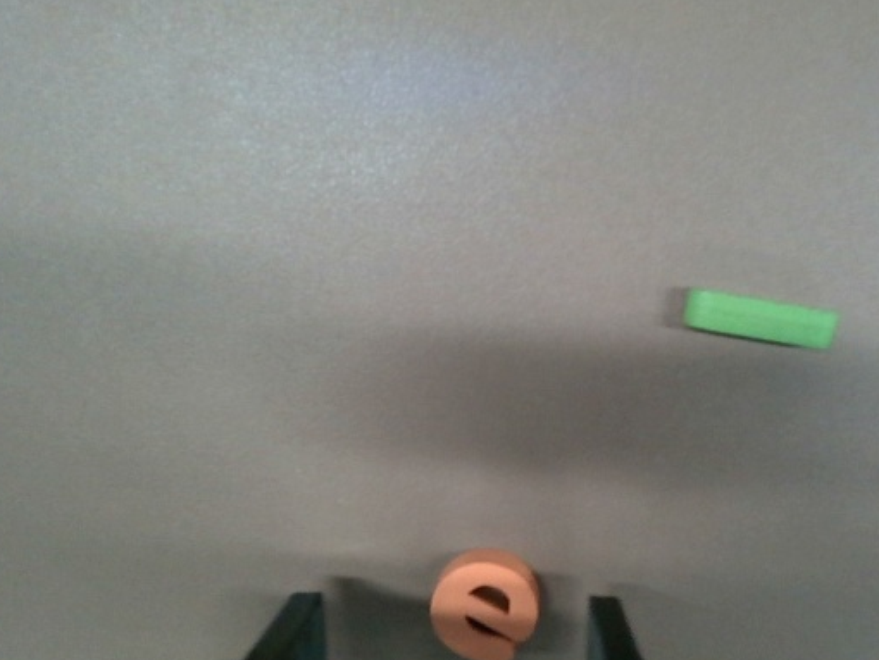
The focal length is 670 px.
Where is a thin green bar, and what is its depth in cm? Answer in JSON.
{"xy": [716, 312], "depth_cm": 14.3}
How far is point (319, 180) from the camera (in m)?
0.147
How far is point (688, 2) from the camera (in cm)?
13.9
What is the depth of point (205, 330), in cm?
15.4
